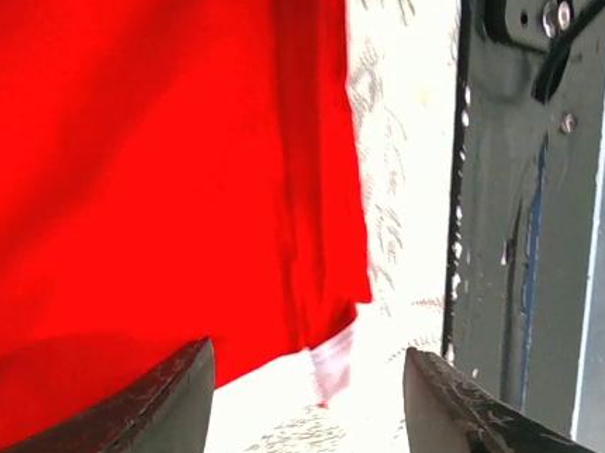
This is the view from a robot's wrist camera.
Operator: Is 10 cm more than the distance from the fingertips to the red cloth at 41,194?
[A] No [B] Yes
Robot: B
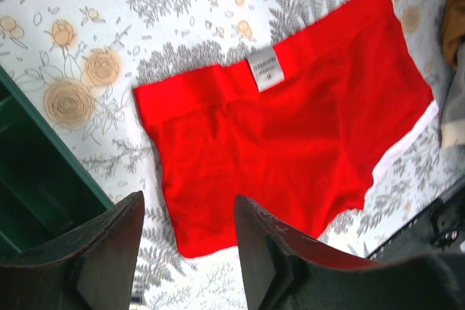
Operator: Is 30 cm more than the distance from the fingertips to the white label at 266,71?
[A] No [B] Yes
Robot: B
